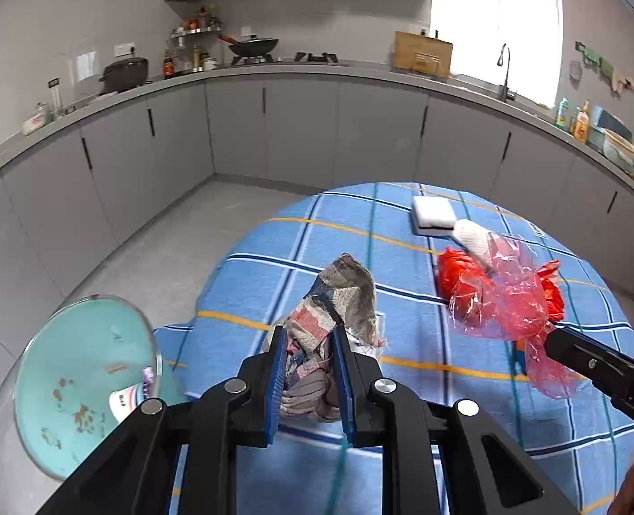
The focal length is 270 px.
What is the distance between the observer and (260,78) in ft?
3.993

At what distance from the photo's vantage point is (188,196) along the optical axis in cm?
156.8

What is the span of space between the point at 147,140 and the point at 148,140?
0.010m

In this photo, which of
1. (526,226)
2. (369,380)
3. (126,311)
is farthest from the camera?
(526,226)

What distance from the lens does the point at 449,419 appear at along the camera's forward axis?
64 mm

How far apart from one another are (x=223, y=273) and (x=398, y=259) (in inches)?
7.62

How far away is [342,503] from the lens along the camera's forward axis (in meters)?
0.118

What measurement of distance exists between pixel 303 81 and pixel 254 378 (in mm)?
1429

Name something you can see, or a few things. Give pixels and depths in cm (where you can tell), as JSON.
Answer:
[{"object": "turquoise bin", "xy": [80, 384]}, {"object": "blue checked tablecloth", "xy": [475, 438], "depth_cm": 5.0}]

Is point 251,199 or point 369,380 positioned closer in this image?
point 369,380

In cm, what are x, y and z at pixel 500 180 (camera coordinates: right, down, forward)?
(93.3, -39.6, 113.3)

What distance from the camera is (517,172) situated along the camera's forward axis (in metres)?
1.067

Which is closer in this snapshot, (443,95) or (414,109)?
(443,95)

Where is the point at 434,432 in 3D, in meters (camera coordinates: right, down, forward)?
(0.034, 0.050, 0.062)

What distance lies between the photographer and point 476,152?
43.47 inches

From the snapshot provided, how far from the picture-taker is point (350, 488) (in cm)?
12.7

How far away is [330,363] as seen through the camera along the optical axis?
11.3cm

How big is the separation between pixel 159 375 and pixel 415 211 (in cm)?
34.9
